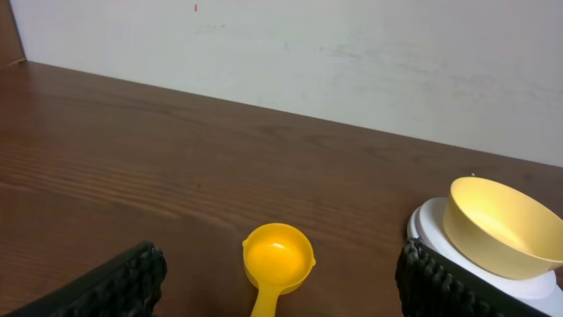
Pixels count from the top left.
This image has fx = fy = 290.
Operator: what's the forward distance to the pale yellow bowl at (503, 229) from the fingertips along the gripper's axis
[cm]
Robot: 19 cm
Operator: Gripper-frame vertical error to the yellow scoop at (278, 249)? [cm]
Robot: 13 cm down
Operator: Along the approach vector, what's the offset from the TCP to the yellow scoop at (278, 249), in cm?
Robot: 14 cm
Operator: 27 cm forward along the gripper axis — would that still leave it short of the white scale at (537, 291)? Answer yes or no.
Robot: no
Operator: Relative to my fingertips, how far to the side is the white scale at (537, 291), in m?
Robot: 0.24 m right
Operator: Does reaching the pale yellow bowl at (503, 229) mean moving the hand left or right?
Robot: right
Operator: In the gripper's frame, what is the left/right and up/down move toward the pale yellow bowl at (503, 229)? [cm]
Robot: 25 cm right / 14 cm down
